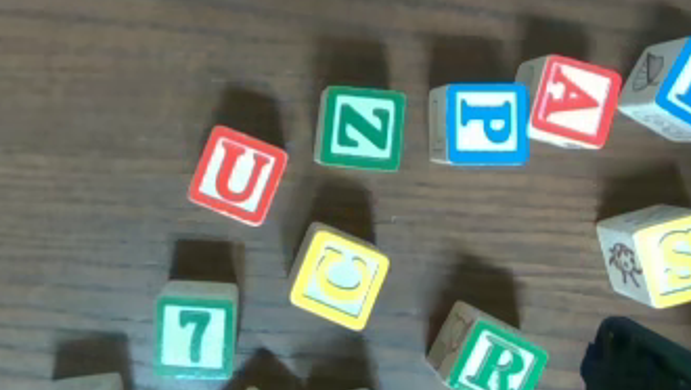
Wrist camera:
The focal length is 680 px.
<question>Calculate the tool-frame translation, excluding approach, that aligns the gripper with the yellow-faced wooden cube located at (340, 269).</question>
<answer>To center the yellow-faced wooden cube located at (340, 269) on the tool axis, the gripper moves 3.4 centimeters to the right and 9.1 centimeters down.</answer>
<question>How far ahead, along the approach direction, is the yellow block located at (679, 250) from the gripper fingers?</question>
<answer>Estimated 13.3 centimeters.</answer>
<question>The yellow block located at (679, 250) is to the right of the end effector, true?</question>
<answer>Yes.</answer>
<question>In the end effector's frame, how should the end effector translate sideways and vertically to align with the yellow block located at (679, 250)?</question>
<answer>To line the gripper up with the yellow block located at (679, 250) in its own frame, it should move 16.1 centimeters to the right and 8.3 centimeters down.</answer>
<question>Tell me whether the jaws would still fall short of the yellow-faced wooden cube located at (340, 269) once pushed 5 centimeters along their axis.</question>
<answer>Yes.</answer>
